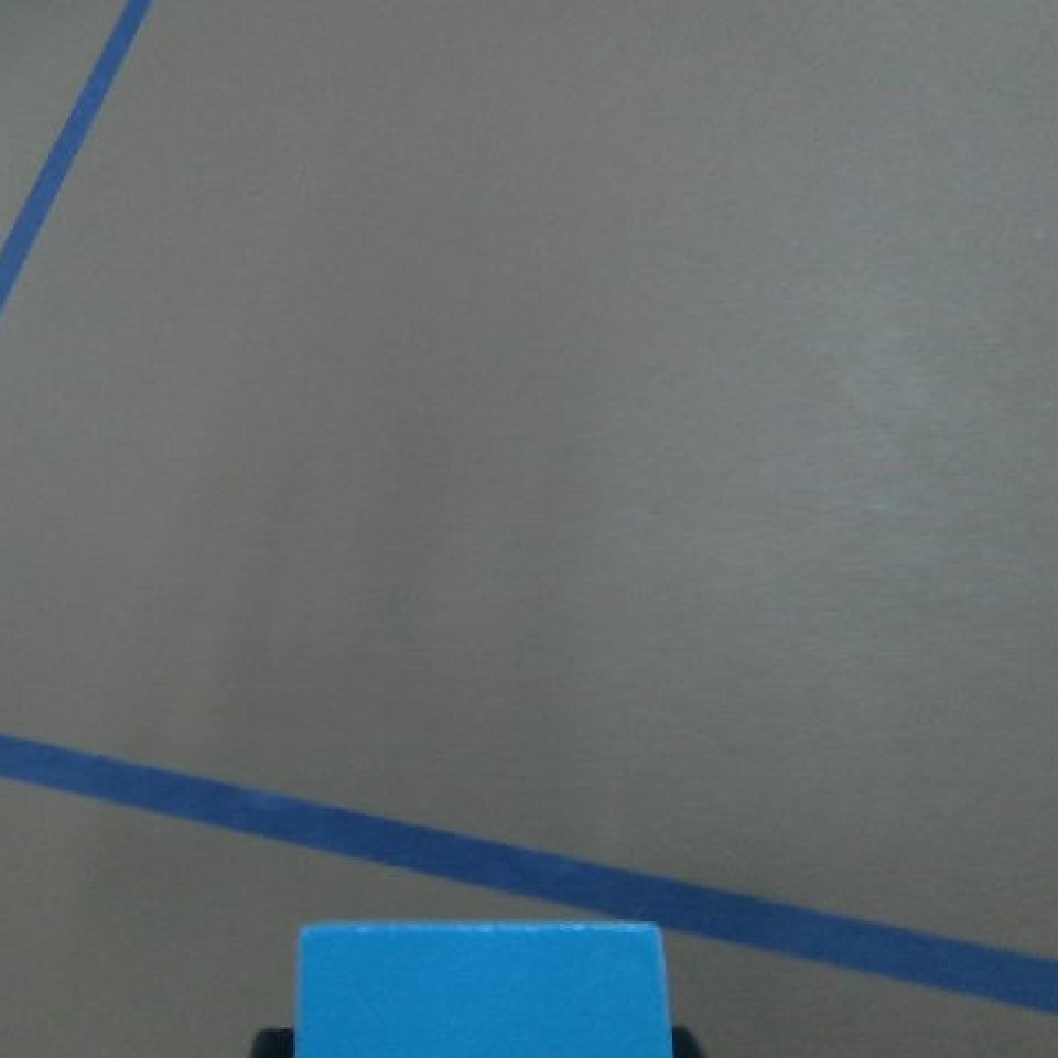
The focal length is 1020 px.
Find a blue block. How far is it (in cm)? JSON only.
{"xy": [391, 990], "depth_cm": 14.0}
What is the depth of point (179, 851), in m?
0.234
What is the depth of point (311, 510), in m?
0.270
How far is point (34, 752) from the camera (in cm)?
25.2
